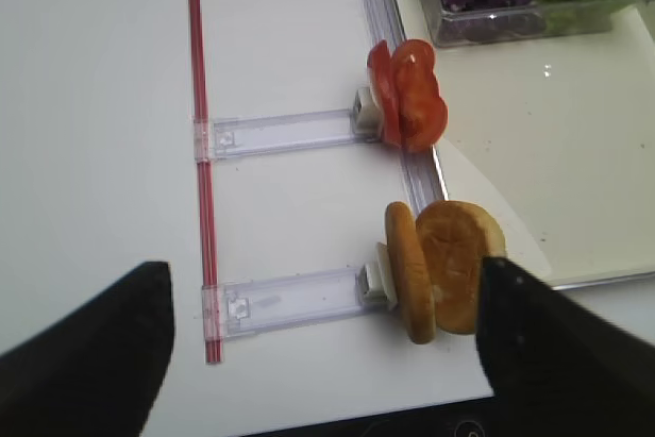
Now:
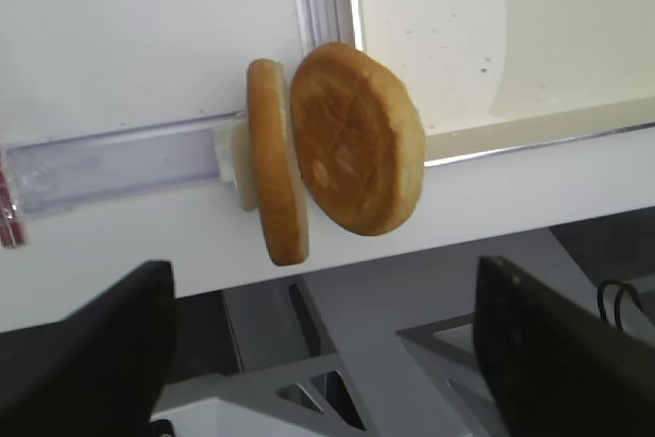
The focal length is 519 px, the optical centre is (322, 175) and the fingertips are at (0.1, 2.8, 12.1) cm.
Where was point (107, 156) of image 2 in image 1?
[285, 294]
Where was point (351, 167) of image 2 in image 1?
[457, 271]
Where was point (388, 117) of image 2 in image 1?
[476, 221]
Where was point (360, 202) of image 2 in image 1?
[469, 295]
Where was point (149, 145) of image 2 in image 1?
[314, 286]
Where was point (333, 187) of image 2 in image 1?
[446, 297]
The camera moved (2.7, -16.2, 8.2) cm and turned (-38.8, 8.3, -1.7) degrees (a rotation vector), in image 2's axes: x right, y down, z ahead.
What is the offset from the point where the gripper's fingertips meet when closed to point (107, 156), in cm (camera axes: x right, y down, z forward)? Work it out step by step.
Same point in image 1: (285, 294)
Lens distortion: small
Corrected for the turn = (285, 294) rotated by (38.8, -8.3, 1.7) degrees = (200, -82)
Disparity in y = -82 − 156 = -238 px
Pixels from centre = -82 − 175 = -257 px
Depth = (focal length × move down − pixels from centre × move ahead) / disparity = (519 × (-16.2) − (-257) × 8.2) / (-238) = (-8407.8 − (-2107.4)) / (-238) = -6300.4 / (-238) = 26.5 cm
Right of the camera = (x − centre x) × depth / focal length = (107 − 322) × 26.5 / 519 = -11.0 cm
Down from the camera = (y − centre y) × depth / focal length = (156 − 175) × 26.5 / 519 = -1.0 cm
From the fingertips = (right, down, depth) − fingertips = (-11.0, -1.0, 26.5) − (0.1, 2.8, 12.1) = (-11.1, -3.8, 14.4) cm
Is that point where the fingertips would close? no
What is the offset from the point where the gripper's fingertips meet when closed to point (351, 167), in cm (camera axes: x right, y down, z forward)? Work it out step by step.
Same point in image 1: (457, 271)
Lens distortion: small
Corrected for the turn = (457, 271) rotated by (38.8, -8.3, 1.7) degrees = (389, -99)
Disparity in y = -99 − 167 = -266 px
Pixels from centre = -99 − 175 = -274 px
Depth = (focal length × move down − pixels from centre × move ahead) / disparity = (519 × (-16.2) − (-274) × 8.2) / (-266) = (-8407.8 − (-2246.8)) / (-266) = -6161 / (-266) = 23.2 cm
Right of the camera = (x − centre x) × depth / focal length = (351 − 322) × 23.2 / 519 = 1.3 cm
Down from the camera = (y − centre y) × depth / focal length = (167 − 175) × 23.2 / 519 = -0.4 cm
From the fingertips = (right, down, depth) − fingertips = (1.3, -0.4, 23.2) − (0.1, 2.8, 12.1) = (1.2, -3.2, 11.1) cm
Is that point where the fingertips would close? no
